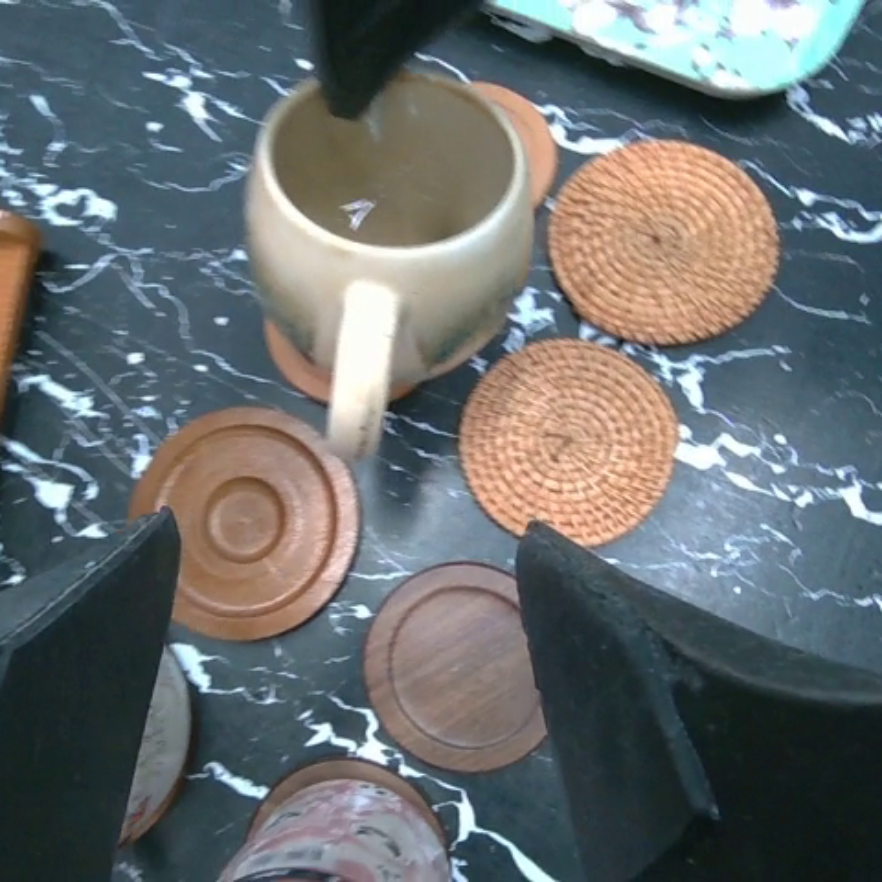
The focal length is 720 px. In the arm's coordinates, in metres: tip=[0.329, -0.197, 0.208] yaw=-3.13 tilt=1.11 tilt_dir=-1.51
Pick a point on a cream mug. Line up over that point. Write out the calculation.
Cream mug: at (388, 219)
Where the gripper would land: (392, 585)
Error right in the picture ≈ 0.005 m
Error up in the picture ≈ 0.137 m
Picture right, in the arm's axes = (cos(yaw), sin(yaw)) = (cos(-3.13), sin(-3.13)) = (-1.000, -0.012)
Picture up, in the arm's axes = (-sin(yaw), cos(yaw)) = (0.012, -1.000)
Move = error right * picture right + error up * picture up = 0.005 * (-1.000, -0.012) + 0.137 * (0.012, -1.000) = (-0.003, -0.137) m
New position = tip + move = (0.329, -0.197) + (-0.003, -0.137) = (0.326, -0.334) m
Distance to move = sqrt((-0.003)^2 + (-0.137)^2) = 0.137 m
Lined up before the move (within 0.02 m)? 0.137 >= 0.02, so no
